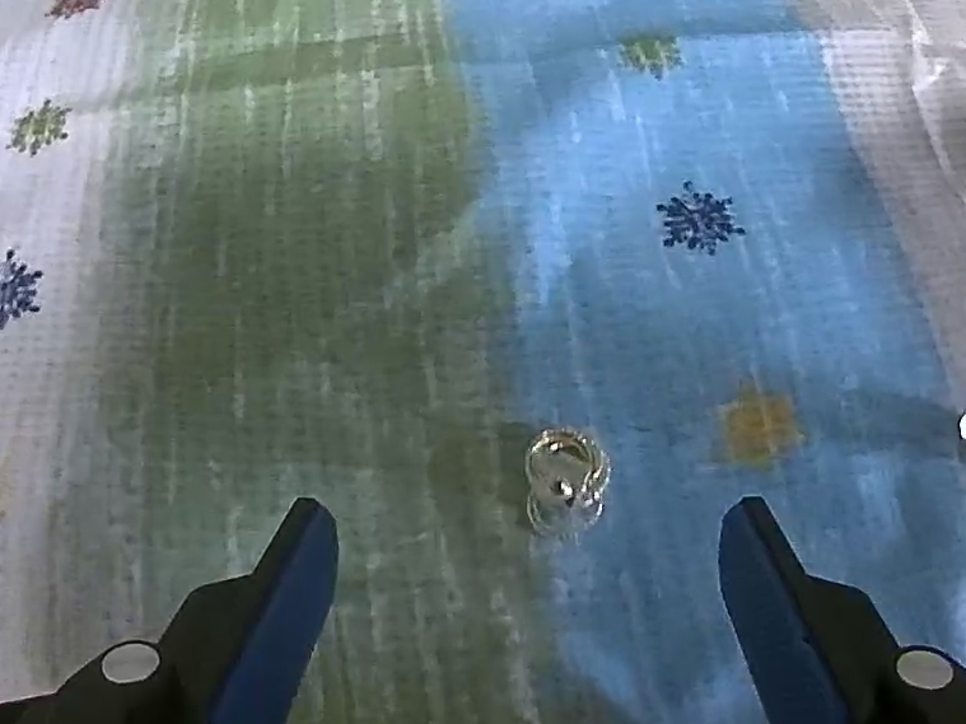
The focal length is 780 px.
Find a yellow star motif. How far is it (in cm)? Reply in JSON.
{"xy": [756, 428], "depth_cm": 18.2}
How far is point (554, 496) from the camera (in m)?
0.171
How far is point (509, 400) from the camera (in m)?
0.180
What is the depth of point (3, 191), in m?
0.188
